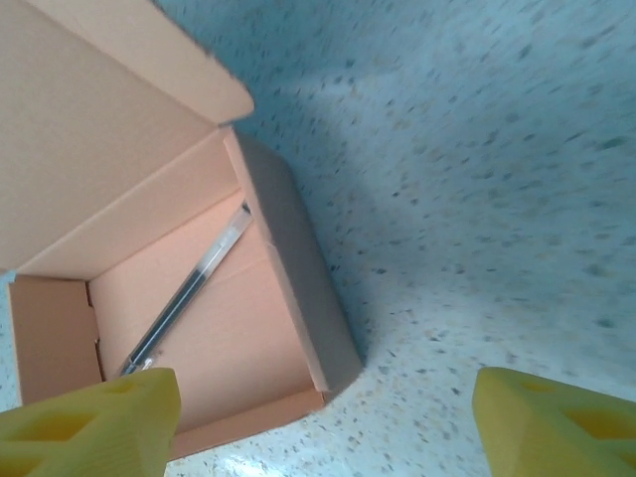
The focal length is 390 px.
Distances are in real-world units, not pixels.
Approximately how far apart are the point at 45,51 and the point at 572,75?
0.17 metres

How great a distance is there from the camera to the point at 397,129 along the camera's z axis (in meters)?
0.17

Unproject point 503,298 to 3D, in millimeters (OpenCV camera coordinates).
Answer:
(67, 20, 140)

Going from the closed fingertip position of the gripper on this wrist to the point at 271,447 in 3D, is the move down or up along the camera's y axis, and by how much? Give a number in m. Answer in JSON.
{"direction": "down", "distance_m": 0.056}

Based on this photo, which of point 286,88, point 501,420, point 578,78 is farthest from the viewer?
point 286,88

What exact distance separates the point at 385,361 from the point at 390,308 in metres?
0.02

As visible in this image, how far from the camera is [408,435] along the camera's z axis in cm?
14.8

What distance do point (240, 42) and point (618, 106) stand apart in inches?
6.82

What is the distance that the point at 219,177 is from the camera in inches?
6.96

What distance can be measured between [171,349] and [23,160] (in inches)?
4.35

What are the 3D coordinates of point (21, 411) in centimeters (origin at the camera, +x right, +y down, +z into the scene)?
(-5.4, 3.1, 7.0)

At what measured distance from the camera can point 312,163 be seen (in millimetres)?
180

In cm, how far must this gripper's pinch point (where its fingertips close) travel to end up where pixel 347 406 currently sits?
7.4

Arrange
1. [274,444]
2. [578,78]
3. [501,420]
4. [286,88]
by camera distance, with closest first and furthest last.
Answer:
[501,420] < [578,78] < [274,444] < [286,88]

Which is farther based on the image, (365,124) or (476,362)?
(365,124)

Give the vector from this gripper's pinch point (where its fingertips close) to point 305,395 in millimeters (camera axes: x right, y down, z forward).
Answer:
(-7, 27, 63)

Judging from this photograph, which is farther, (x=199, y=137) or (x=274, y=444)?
(x=274, y=444)

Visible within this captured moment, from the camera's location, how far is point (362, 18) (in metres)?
0.18

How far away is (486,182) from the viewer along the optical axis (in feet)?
0.48

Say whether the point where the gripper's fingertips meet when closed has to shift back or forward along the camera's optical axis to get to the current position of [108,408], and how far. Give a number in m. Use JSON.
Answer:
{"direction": "back", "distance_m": 0.022}

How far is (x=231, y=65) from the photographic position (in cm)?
20.7

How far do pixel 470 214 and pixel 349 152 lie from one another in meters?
0.06

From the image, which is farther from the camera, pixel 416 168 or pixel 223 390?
pixel 223 390

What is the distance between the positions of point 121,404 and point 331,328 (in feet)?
0.28

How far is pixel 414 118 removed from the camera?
0.16 metres

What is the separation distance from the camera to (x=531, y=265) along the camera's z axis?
0.453ft

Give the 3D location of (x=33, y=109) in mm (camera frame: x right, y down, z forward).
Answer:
(-85, -39, 114)
